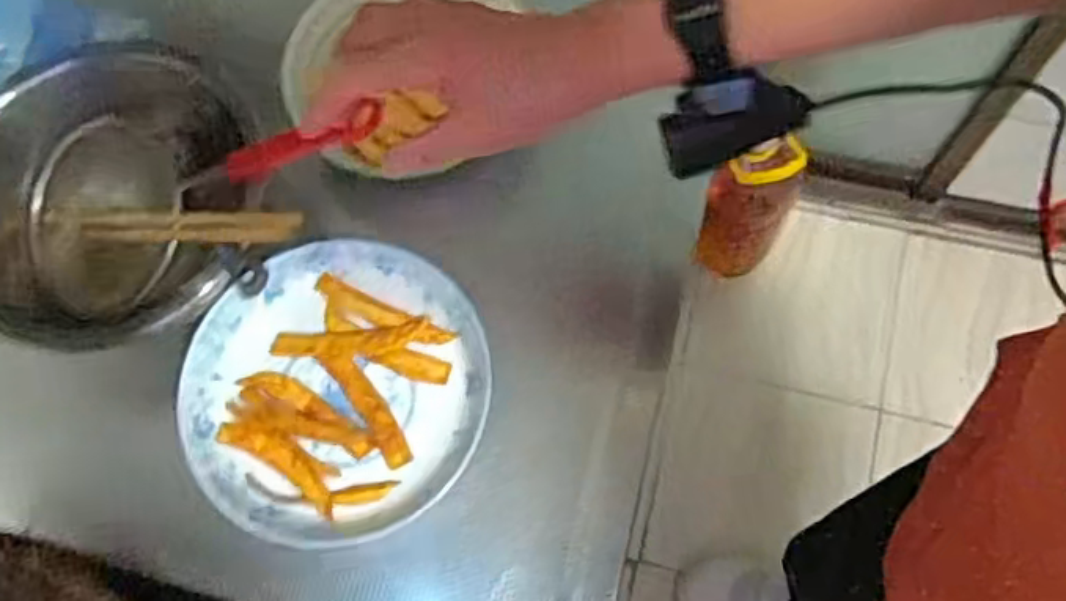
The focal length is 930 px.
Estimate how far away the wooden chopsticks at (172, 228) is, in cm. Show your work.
Edges: (42, 223), (301, 226)
Actual size ~ 16.6 cm
Apparent size = sqrt((301 - 42)**2 + (226 - 223)**2) = 259 px
Distance from the camera = focal length * actual size / apparent size = 930 * 16.6 / 259 = 59.6 cm
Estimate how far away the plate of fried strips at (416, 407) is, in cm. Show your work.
Edges: (177, 394), (492, 394)
Actual size ~ 20.3 cm
Apparent size = 492 - 177 = 315 px
Distance from the camera = focal length * actual size / apparent size = 930 * 20.3 / 315 = 59.9 cm
